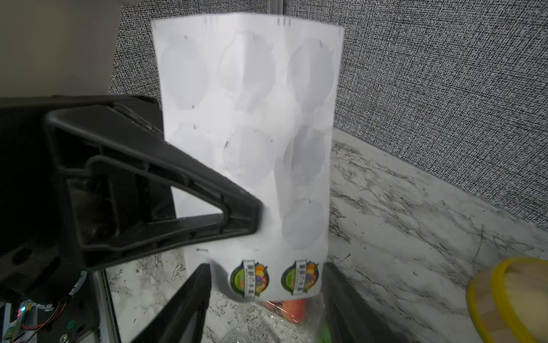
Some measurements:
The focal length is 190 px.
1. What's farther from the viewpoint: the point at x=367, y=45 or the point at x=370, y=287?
The point at x=367, y=45.
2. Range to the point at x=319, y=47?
7.1cm.
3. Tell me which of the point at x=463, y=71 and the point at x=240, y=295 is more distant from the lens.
The point at x=463, y=71.
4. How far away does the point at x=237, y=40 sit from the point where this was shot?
6.4cm.
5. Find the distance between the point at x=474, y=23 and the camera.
37.0cm.
